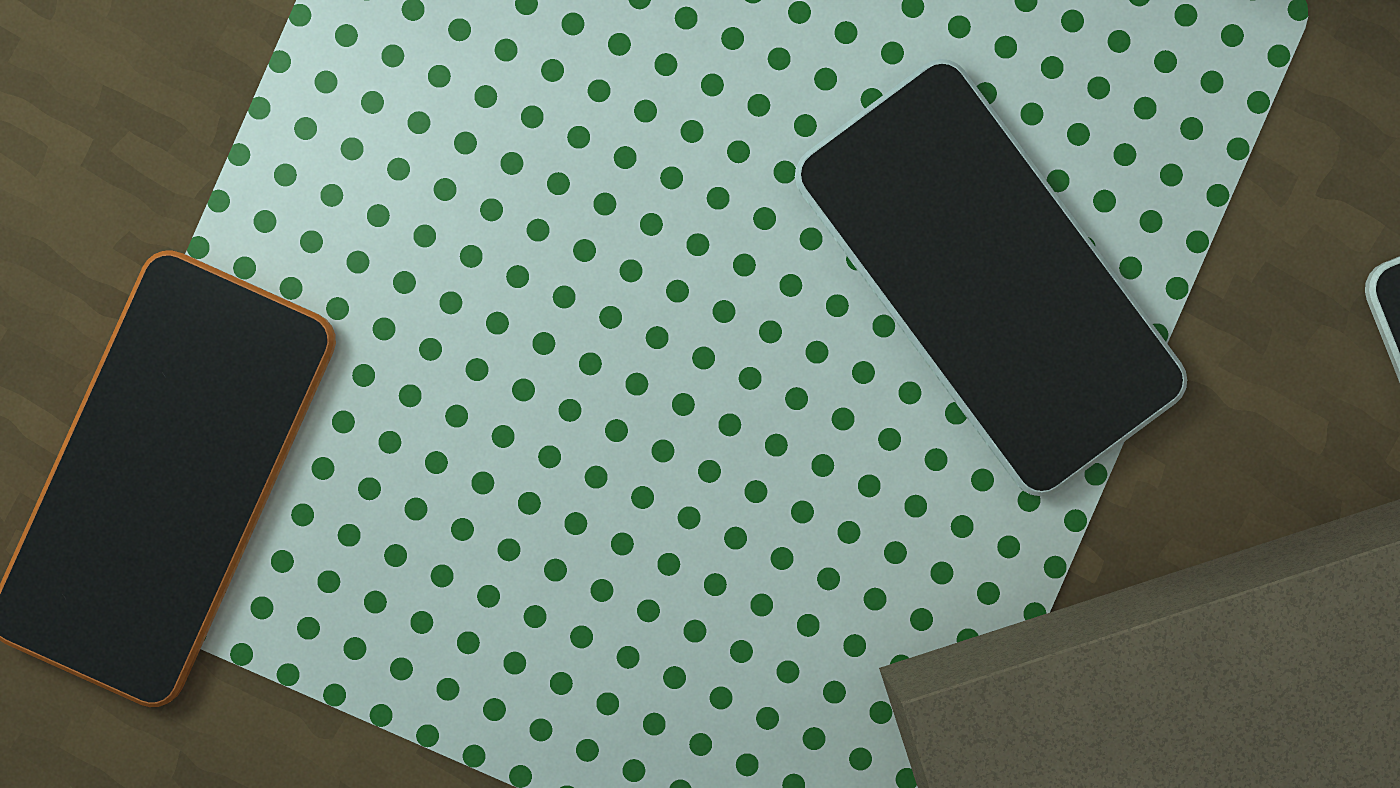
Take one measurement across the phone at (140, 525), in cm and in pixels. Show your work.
True span ≈ 15.7 cm
Edge pixels: (74, 674), (249, 283)
Span in the image = √((249 − 74)² + (674 − 283)²) = 428 px
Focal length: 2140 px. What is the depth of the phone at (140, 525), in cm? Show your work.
Depth = focal length × true span ÷ span in the image = 2140 × 15.7 ÷ 428 = 78.5 cm
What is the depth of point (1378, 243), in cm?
79.4
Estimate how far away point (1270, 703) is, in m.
0.702
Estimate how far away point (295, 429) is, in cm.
78.6
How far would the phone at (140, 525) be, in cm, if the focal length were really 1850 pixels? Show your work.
Depth = focal length × true span ÷ span in the image = 1850 × 15.7 ÷ 428 = 67.9 cm
